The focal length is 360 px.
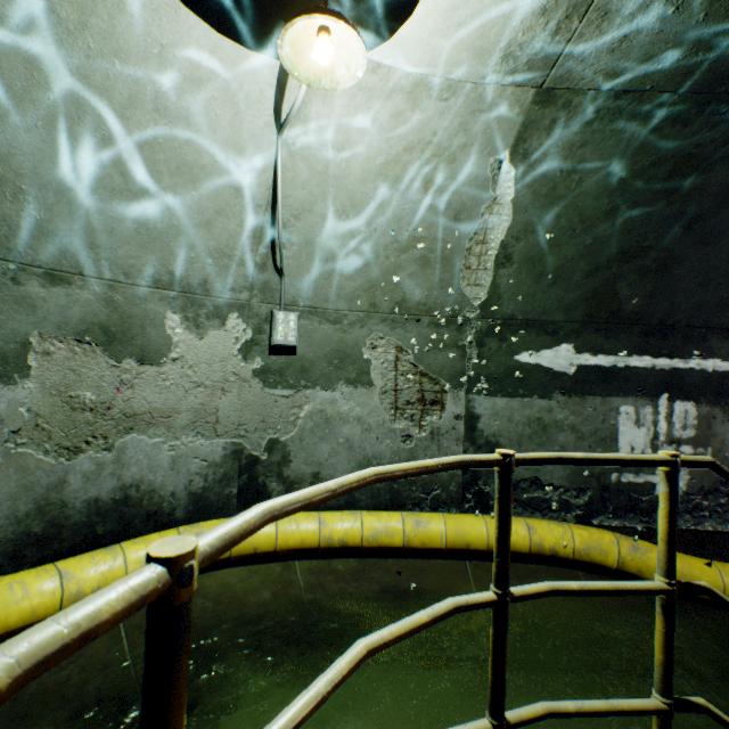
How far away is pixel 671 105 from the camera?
2998 mm

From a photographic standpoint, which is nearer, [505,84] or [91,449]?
[505,84]

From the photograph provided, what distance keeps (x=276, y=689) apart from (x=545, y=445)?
148 inches

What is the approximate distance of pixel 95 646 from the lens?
9.37ft

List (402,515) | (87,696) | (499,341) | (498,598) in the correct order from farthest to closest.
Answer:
1. (499,341)
2. (402,515)
3. (87,696)
4. (498,598)

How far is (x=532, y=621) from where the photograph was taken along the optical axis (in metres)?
3.55

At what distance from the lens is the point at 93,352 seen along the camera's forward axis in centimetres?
329

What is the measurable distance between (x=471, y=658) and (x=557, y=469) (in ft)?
8.00

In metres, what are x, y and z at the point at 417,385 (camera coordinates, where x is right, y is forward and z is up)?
(0.67, 4.59, -0.27)

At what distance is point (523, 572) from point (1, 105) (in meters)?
6.04

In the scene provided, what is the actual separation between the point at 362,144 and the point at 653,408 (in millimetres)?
4635

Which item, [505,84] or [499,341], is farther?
[499,341]

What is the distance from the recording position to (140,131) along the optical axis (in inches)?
112

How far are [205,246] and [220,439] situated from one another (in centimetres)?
204

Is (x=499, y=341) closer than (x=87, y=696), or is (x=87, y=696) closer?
(x=87, y=696)

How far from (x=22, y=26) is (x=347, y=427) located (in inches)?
160

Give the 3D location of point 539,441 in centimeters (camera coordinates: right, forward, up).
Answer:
(221, 461, -97)

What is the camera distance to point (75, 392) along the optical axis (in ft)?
10.5

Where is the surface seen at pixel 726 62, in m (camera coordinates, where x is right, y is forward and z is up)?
(2.48, 2.50, 2.07)

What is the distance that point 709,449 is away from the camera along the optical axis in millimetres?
4582

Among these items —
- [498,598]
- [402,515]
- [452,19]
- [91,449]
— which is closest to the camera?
[498,598]

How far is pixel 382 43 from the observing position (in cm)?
247

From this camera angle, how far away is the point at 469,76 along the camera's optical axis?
2.71m
